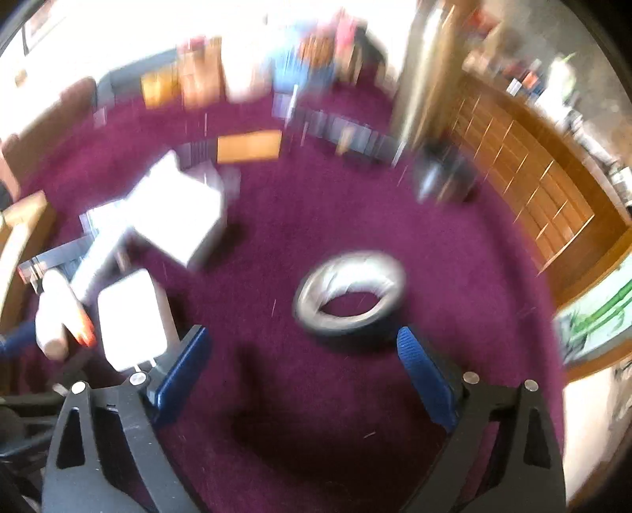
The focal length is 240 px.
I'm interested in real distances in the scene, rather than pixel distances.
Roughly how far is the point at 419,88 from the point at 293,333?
25.6 centimetres

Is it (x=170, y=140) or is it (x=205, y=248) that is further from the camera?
(x=170, y=140)

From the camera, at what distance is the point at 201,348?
0.097 metres

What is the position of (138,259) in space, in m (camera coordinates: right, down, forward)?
(-0.140, 0.000, 0.172)

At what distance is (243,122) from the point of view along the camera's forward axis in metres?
0.285

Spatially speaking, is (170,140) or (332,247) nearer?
(332,247)

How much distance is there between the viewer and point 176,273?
0.166m

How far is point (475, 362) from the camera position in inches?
5.14

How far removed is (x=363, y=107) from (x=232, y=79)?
0.223m

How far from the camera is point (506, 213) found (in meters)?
0.191

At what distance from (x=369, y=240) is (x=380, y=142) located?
0.487 feet

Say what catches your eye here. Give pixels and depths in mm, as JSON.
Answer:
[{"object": "black tape roll", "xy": [352, 292], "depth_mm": 161}]

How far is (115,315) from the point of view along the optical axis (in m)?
0.121

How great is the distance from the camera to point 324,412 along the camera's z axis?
0.394 feet

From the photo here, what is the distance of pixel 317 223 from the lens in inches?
7.57

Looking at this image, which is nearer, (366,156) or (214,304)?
(214,304)

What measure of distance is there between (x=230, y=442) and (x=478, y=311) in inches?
7.72

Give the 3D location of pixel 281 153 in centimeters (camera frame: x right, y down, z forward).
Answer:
(-2.3, -11.4, 24.3)
